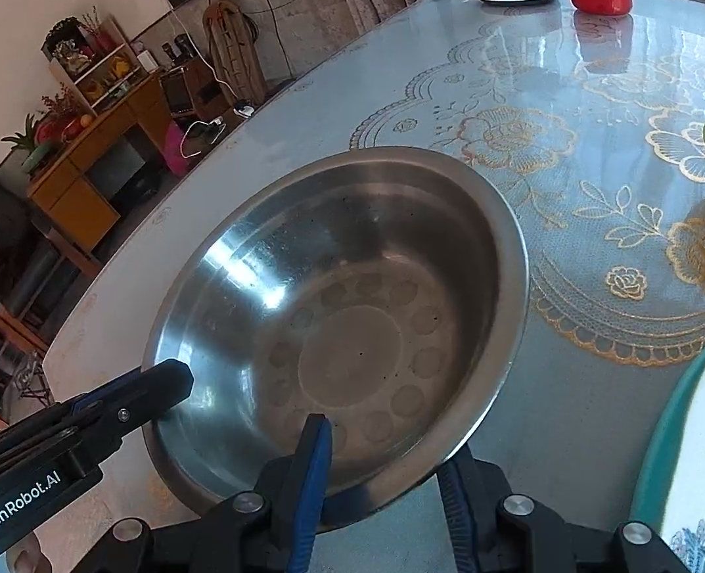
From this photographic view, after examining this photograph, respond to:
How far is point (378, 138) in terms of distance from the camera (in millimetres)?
319

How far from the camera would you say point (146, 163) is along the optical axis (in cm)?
269.2

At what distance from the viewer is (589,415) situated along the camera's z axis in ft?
0.44

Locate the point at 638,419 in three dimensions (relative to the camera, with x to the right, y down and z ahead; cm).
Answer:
(11.3, 5.1, 12.5)

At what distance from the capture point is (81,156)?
2020 millimetres

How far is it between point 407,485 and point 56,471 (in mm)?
104

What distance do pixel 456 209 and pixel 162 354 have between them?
0.15 m

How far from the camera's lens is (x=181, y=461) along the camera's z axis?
0.14m

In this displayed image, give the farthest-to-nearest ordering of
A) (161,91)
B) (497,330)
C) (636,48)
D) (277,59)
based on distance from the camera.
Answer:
(161,91), (277,59), (636,48), (497,330)

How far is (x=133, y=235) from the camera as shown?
40.3 cm

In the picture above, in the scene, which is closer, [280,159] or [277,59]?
[280,159]

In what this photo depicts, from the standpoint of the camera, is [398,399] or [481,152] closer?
[398,399]

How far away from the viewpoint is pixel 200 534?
6.4 centimetres

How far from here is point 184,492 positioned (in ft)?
0.42

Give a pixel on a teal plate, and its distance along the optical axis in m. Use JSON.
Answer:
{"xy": [664, 432], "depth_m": 0.106}

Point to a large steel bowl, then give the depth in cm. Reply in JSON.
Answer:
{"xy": [339, 307], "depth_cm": 19.3}

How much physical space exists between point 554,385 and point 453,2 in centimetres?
68.6

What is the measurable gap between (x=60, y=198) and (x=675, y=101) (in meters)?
2.73

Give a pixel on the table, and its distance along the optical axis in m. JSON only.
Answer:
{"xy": [589, 320], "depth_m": 0.160}

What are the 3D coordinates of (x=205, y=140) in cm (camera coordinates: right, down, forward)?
(-66.7, -66.4, 165.7)
